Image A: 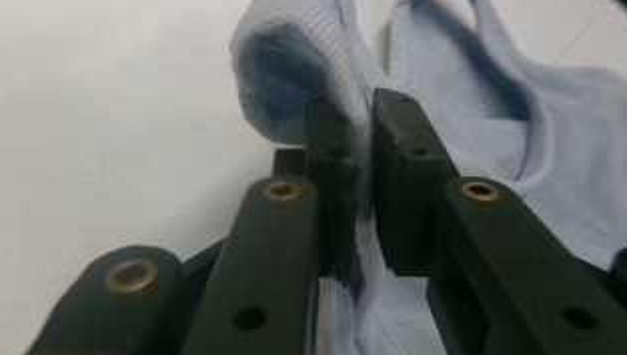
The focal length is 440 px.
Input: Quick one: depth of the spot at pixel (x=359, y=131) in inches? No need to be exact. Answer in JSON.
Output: {"estimate_in": 4}
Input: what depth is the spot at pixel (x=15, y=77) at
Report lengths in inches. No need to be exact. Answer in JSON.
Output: {"estimate_in": 6}
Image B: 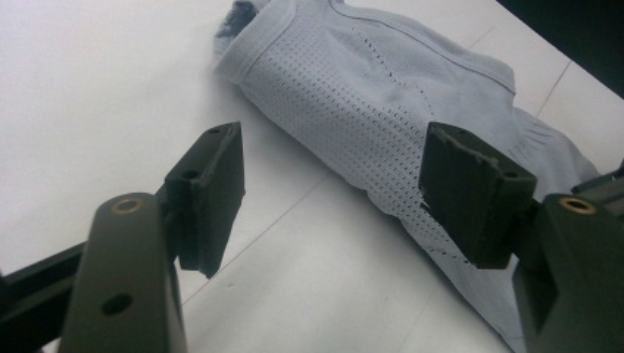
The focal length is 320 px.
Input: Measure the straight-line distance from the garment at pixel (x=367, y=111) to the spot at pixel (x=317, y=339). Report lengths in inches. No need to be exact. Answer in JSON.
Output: {"estimate_in": 5}
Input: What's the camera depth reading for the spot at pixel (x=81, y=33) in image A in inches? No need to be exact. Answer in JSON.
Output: {"estimate_in": 7}
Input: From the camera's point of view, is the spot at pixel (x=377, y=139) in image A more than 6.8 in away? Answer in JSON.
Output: {"estimate": false}
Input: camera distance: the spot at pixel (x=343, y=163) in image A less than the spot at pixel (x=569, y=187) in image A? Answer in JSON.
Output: {"estimate": true}
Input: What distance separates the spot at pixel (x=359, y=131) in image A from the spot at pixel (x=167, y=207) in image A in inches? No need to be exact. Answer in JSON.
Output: {"estimate_in": 3}
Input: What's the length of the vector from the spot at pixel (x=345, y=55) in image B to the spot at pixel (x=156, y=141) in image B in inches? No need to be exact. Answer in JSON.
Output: {"estimate_in": 5}
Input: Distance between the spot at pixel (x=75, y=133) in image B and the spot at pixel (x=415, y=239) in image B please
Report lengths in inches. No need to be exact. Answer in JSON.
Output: {"estimate_in": 8}
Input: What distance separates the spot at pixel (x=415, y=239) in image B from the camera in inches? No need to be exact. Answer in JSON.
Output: {"estimate_in": 8}
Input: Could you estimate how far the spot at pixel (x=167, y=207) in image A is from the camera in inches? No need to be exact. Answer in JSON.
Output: {"estimate_in": 6}
